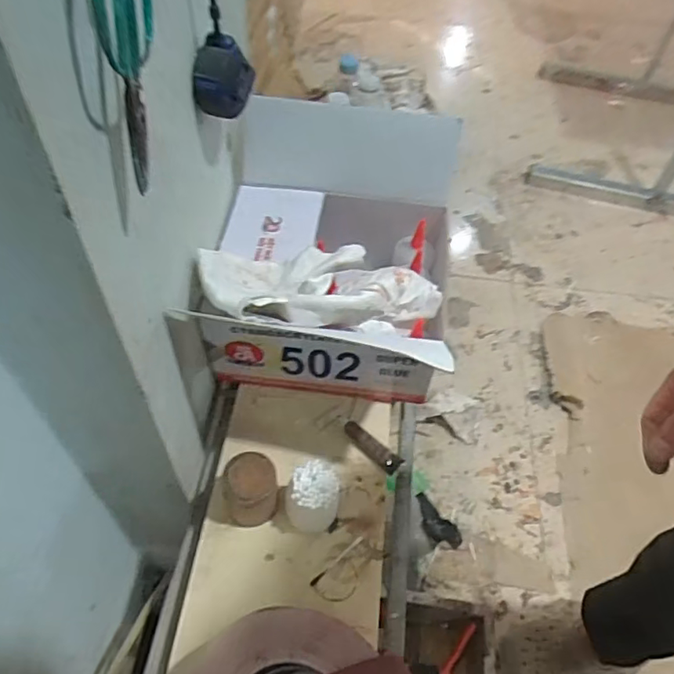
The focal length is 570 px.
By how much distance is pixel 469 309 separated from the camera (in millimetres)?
1515

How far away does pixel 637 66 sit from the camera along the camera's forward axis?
2.12 m

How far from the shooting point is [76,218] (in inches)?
13.74

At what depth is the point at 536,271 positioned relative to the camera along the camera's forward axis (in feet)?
5.32

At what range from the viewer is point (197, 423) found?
68.2 cm

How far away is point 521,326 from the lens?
149.8 cm

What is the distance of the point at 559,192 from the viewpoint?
5.919 feet

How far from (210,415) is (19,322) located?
0.34 metres

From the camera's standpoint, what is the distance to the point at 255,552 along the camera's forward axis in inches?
24.09

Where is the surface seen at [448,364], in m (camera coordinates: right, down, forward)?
(0.105, 0.026, 0.537)

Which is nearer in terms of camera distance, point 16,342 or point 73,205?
point 73,205

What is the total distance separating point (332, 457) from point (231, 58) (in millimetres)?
445

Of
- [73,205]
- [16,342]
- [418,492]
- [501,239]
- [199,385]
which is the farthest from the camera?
[501,239]

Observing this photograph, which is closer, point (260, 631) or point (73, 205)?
point (73, 205)

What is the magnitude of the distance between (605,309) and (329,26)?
166.8 centimetres

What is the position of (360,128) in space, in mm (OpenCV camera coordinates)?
(31, -284, 776)

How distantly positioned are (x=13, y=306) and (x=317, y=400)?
0.39m

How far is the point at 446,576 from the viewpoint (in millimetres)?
1095

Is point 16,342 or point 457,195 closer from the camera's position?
point 16,342

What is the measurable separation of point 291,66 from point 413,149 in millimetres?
1320

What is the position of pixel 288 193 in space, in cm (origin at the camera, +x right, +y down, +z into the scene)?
(-6.3, -18.8, 74.9)

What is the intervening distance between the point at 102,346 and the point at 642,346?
54.72 inches

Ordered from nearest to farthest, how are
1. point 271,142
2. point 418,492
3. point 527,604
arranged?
point 271,142, point 527,604, point 418,492
